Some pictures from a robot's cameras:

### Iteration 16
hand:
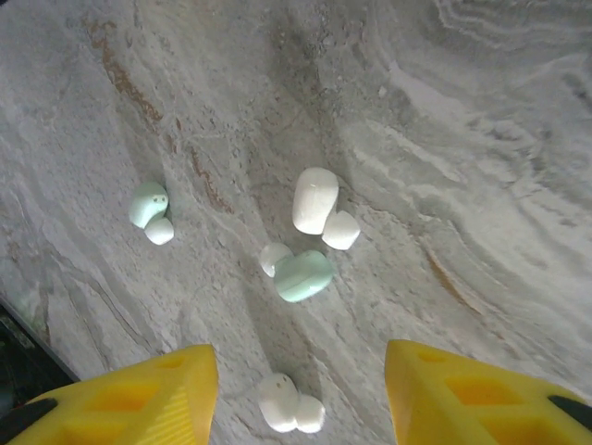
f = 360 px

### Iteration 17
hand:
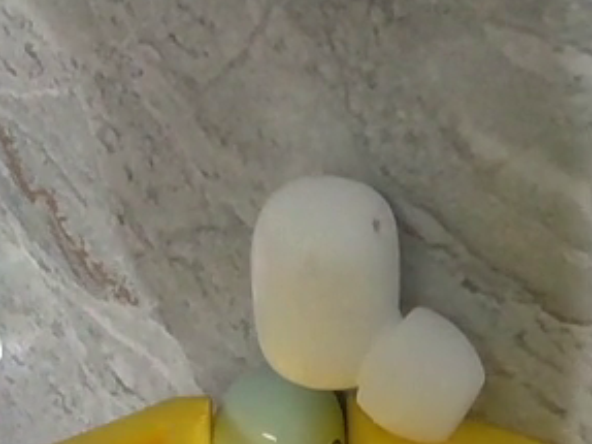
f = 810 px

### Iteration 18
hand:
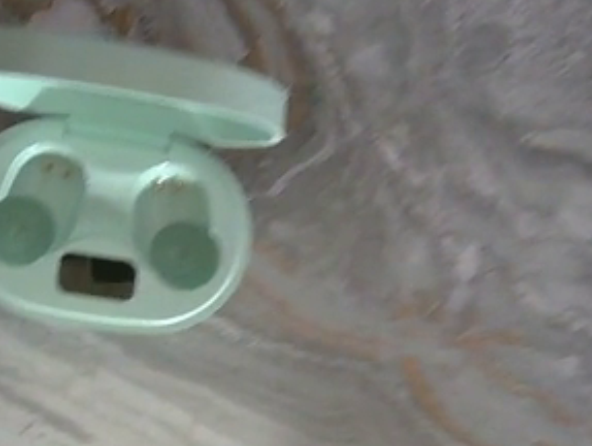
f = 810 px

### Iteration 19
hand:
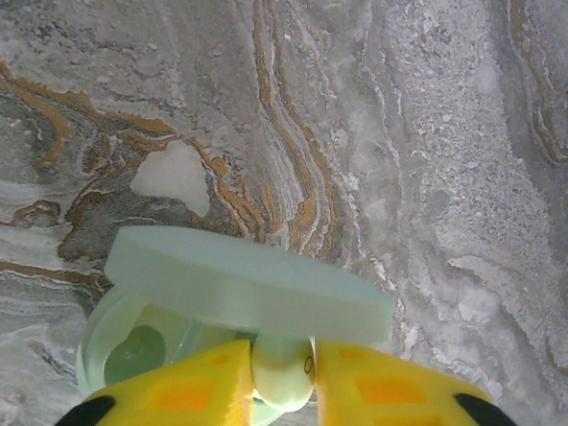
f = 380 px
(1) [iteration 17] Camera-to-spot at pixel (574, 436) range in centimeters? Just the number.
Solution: 8.1
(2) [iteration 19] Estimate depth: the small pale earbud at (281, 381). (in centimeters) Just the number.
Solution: 8.3
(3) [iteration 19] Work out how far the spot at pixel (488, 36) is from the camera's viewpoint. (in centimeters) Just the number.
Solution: 14.8
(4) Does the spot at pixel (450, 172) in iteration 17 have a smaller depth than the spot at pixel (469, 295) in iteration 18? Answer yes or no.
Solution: yes
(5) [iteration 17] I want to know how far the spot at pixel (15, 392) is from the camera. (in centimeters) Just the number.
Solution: 14.2
